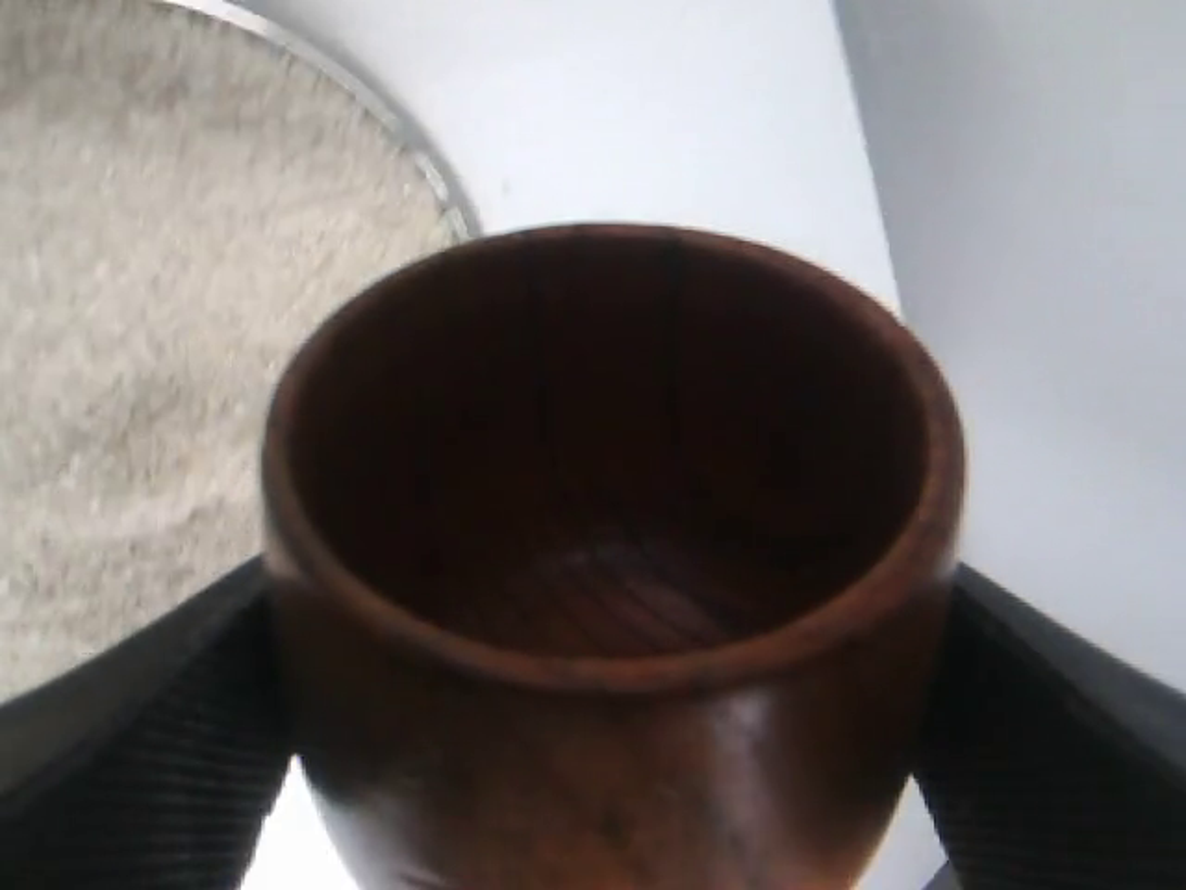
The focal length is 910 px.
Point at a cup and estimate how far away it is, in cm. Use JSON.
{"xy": [616, 486], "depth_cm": 13.4}
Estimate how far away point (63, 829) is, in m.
0.07
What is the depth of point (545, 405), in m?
0.12
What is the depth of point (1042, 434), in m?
0.56
